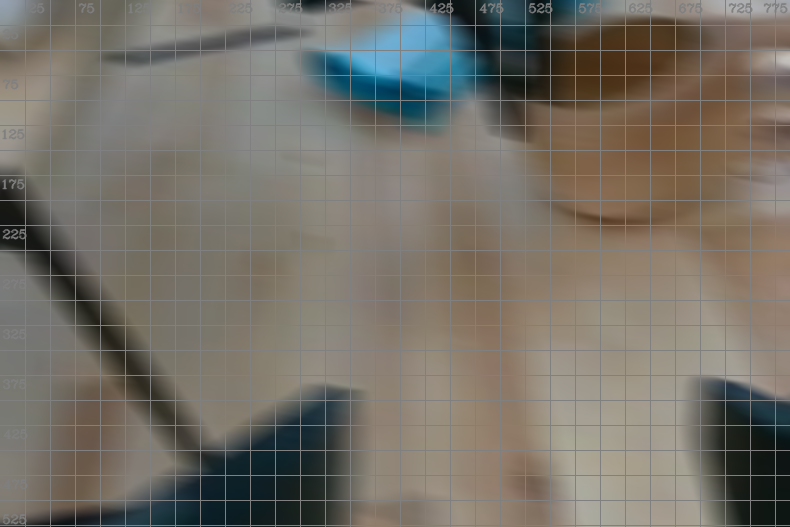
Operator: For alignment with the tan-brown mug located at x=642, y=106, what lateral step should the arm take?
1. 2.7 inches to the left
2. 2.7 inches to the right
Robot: 2. 2.7 inches to the right
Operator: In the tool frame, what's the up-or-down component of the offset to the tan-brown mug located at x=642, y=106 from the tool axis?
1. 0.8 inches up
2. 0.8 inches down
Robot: 1. 0.8 inches up
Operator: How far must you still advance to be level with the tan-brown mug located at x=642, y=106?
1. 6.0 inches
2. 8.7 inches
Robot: 2. 8.7 inches
